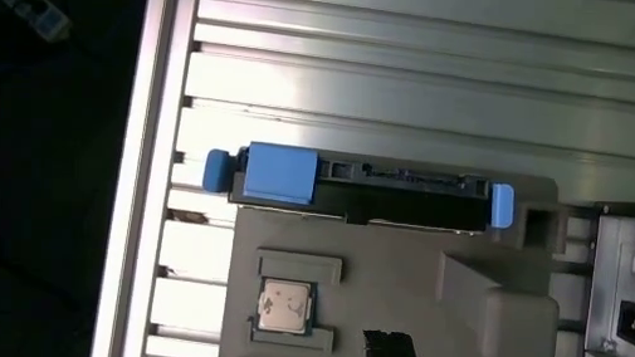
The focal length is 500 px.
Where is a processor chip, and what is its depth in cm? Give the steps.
Location: (284, 302)
Edges: (259, 304), (311, 309)
Apparent size = √((311 − 259)² + (309 − 304)²) = 52 px
Physical size ≈ 3.3 cm
Depth = focal length × physical size / apparent size = 500 × 3.3 / 52 = 31.7 cm
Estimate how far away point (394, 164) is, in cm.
34.1
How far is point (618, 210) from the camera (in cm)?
31.6
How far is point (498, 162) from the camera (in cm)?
34.7
